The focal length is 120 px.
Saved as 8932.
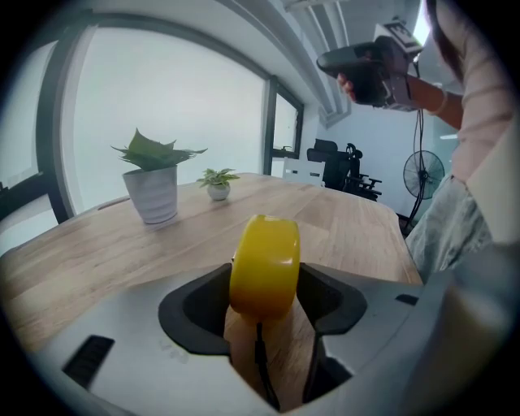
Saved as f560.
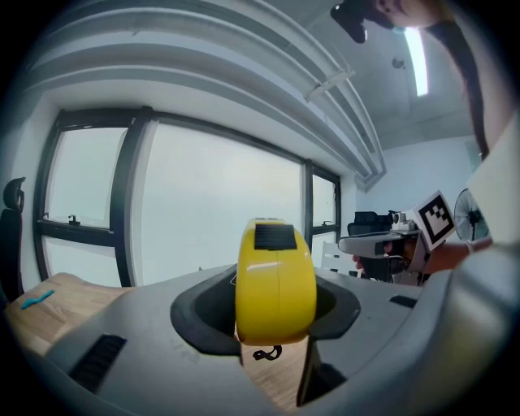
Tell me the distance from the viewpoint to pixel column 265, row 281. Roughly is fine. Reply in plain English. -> Pixel column 265, row 281 lies at roughly 7 cm from the camera.
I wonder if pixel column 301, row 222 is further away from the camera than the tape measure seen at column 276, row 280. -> yes
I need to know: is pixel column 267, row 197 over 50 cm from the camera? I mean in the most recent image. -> yes
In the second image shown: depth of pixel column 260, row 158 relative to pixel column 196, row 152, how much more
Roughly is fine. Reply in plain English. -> The difference in camera distance, pixel column 260, row 158 minus pixel column 196, row 152, is 31 cm.
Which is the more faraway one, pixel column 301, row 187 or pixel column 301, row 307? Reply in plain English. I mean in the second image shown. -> Given pixel column 301, row 187 and pixel column 301, row 307, the farther one from the lens is pixel column 301, row 187.
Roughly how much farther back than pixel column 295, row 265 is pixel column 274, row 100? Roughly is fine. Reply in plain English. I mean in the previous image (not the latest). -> From the viewpoint, pixel column 274, row 100 is farther than pixel column 295, row 265 by approximately 101 cm.
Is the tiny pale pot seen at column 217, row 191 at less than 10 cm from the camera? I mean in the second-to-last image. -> no
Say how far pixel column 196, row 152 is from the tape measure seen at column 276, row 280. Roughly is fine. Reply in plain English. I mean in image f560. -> The segment joining pixel column 196, row 152 and the tape measure seen at column 276, row 280 has a length of 100 cm.
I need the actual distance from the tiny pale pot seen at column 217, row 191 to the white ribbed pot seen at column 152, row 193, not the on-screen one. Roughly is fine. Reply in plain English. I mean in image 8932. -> As the crow flies, the tiny pale pot seen at column 217, row 191 to the white ribbed pot seen at column 152, row 193 is 14 cm.
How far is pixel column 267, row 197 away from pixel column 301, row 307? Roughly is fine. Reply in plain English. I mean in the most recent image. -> A straight line from pixel column 267, row 197 to pixel column 301, row 307 would be 110 cm long.
